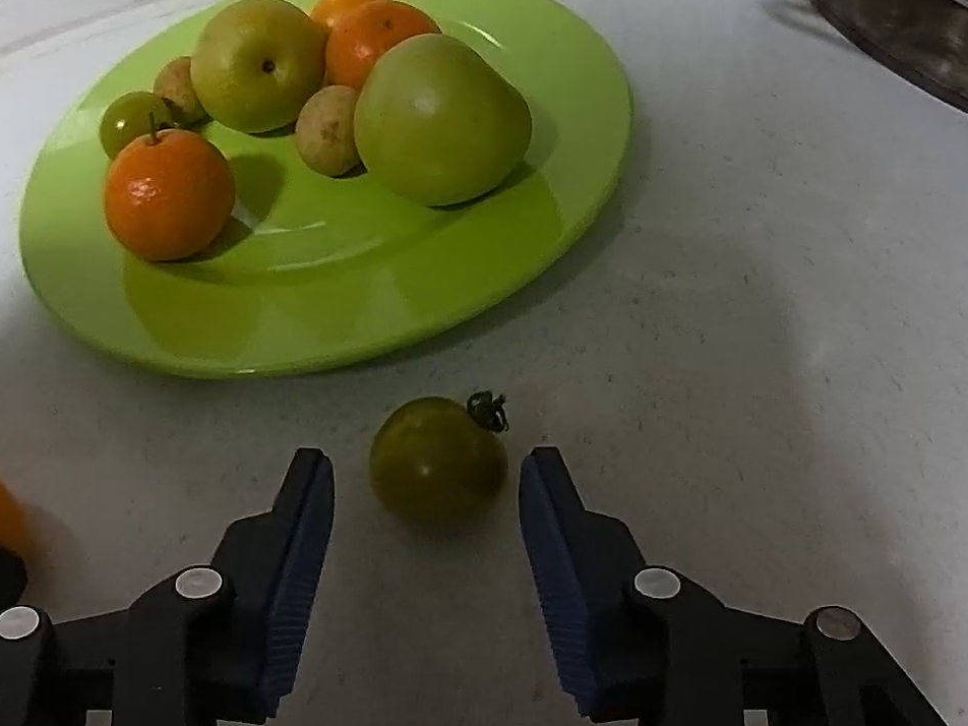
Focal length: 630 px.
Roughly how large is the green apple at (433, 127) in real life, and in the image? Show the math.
Physical size ~ 4.3 cm
Opposite edges: (382, 182), (490, 66)
Size in the image = sqrt((490 - 382)**2 + (182 - 66)**2) = 158 px
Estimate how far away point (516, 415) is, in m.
0.150
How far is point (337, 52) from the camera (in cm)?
20.2
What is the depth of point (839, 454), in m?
0.130
